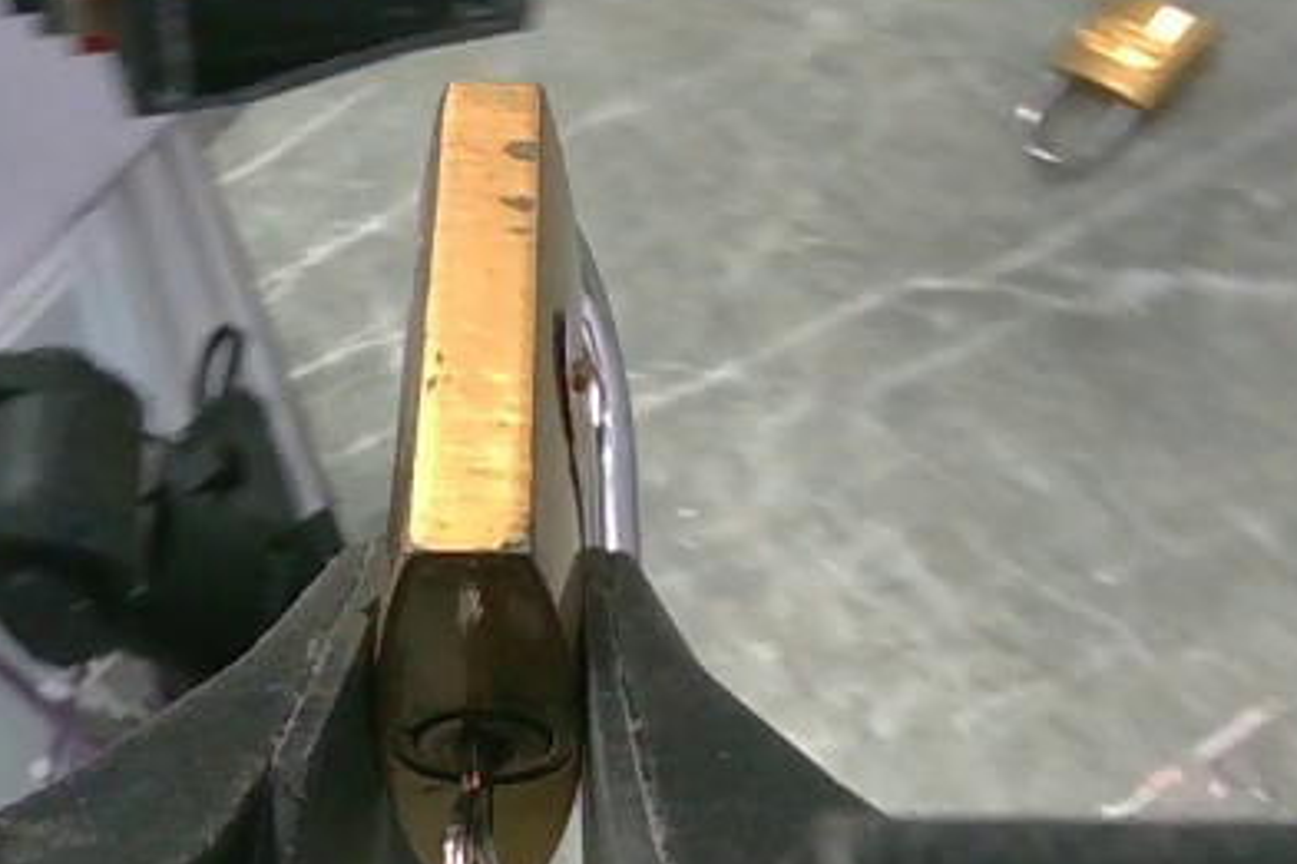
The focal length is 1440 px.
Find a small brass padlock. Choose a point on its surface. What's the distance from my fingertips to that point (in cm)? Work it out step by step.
Where the fingertips would meet: pixel (489, 575), depth ≈ 14.9 cm
Small brass padlock: pixel (1136, 44), depth ≈ 41.8 cm
Ahead = object depth - fingertip depth = 41.8 - 14.9 = 26.9 cm
Right of the fingertips ≈ 17.9 cm
Down from the fingertips ≈ -12.1 cm
Total distance = √(ahead² + right² + down²) = √(26.9² + 17.9² + (-12.1)²) = 34.5 cm
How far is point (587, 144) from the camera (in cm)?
55.5
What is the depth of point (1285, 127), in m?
0.393
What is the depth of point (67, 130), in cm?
72.0
